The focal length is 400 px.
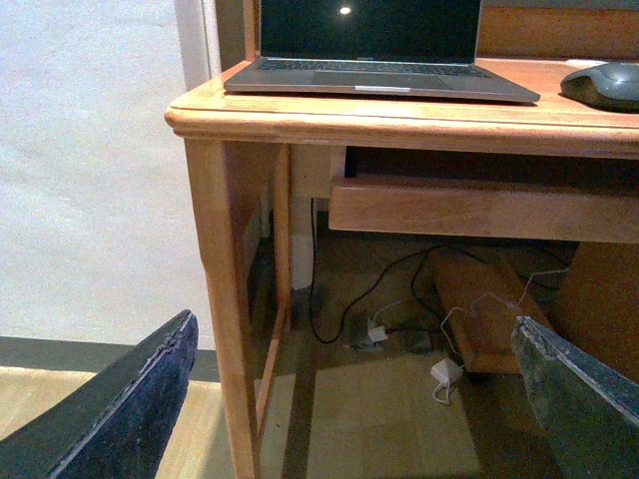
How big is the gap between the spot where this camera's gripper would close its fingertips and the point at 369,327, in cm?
107.2

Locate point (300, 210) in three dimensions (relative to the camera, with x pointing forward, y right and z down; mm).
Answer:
(952, -45, -84)

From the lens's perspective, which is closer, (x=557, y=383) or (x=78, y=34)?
(x=557, y=383)

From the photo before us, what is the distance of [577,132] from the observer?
0.315 meters

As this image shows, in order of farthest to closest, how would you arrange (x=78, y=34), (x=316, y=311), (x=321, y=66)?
1. (x=316, y=311)
2. (x=78, y=34)
3. (x=321, y=66)

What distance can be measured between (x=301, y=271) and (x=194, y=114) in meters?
0.758

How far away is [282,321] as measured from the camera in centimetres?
103.9

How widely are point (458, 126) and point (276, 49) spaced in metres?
0.331

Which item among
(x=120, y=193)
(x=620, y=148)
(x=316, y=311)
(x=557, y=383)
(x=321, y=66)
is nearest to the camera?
(x=557, y=383)

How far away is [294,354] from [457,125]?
2.771ft

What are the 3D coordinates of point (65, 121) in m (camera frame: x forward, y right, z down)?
(0.632, -0.406, -0.199)

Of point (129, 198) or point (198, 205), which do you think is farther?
point (129, 198)

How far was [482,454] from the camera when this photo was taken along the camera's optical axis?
33.65 inches

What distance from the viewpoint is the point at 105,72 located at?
1.947 feet

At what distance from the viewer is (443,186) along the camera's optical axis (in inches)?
14.18

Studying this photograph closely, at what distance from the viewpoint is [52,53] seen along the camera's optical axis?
0.581 metres

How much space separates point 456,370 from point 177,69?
92.2 cm

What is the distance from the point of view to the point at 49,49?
1.897 ft

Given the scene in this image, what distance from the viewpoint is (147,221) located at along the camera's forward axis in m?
0.719

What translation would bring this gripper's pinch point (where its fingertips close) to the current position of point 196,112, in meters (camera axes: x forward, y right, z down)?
(0.225, -0.110, -0.131)

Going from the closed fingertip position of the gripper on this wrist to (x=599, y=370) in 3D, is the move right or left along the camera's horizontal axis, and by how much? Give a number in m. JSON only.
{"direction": "right", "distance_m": 0.046}

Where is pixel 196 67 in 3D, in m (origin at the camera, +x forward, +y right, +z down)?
(0.622, -0.193, -0.280)

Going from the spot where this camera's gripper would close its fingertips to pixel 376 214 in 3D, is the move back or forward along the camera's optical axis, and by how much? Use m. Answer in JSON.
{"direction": "forward", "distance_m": 0.266}

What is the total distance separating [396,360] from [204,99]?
2.890 ft

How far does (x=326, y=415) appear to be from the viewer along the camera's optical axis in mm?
915

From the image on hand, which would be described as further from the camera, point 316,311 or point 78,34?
point 316,311

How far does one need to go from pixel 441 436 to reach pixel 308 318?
1.496 feet
